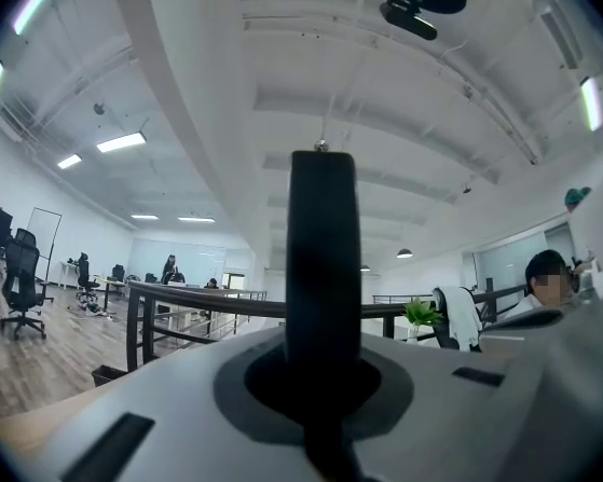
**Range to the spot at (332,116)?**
2.01 m

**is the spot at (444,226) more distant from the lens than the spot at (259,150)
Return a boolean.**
true

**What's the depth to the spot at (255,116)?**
2.12 m

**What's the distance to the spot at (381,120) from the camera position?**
2.03 m

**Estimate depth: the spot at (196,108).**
0.92 m

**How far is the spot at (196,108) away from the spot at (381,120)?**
2.47 m

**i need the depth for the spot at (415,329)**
0.54 m

